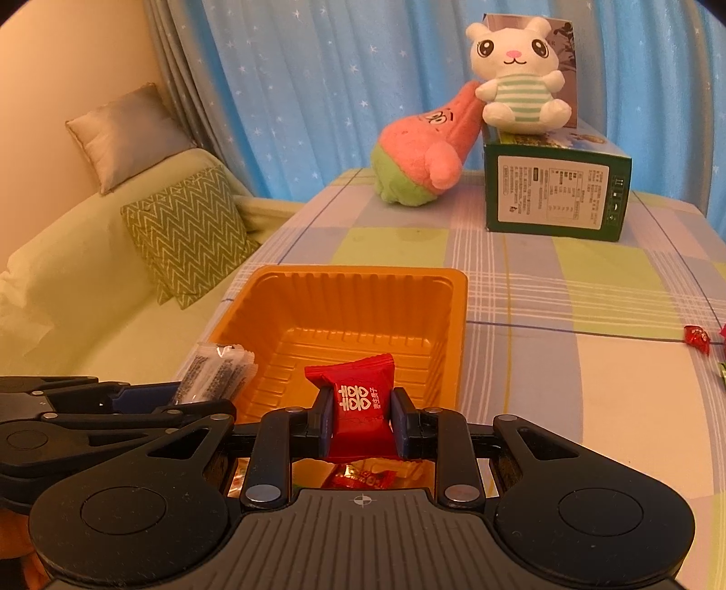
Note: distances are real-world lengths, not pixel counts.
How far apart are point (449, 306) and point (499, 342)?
7.5 centimetres

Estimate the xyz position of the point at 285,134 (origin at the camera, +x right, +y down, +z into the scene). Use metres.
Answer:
(-0.268, -0.639, 1.067)

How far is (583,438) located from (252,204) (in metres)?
1.233

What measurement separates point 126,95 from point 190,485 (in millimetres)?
1616

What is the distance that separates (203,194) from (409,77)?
76.8cm

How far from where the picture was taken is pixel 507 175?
0.378 metres

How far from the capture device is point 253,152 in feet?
3.858

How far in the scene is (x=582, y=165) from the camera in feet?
1.080

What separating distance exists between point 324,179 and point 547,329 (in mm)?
1018

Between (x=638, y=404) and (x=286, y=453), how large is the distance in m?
0.304

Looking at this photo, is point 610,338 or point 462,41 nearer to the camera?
point 610,338

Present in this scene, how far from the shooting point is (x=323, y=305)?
34.3cm

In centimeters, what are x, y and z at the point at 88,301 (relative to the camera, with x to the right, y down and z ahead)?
(-94.3, -4.6, 90.0)

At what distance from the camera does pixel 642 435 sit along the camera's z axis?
198 mm

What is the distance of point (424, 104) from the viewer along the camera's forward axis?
72.7 cm

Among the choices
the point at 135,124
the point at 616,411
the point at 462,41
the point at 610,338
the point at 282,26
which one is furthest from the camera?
the point at 135,124

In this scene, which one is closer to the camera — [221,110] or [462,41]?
[462,41]

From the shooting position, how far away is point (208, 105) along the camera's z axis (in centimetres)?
106.7

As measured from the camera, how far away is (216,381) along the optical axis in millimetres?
194

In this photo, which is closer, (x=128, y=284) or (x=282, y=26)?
(x=282, y=26)

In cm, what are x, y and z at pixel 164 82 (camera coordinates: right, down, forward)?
(-88.6, -104.8, 107.7)

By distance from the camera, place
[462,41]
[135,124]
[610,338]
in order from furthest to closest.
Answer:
[135,124] > [462,41] > [610,338]

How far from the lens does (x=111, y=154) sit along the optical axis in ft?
2.952
